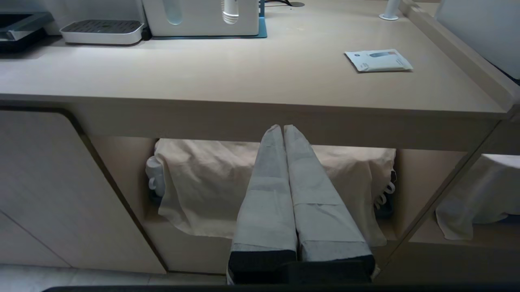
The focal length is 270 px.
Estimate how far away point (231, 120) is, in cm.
50.3
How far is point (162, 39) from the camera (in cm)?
68.0
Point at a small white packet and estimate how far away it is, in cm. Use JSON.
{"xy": [383, 60], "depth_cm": 58.4}
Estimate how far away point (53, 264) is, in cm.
113.5
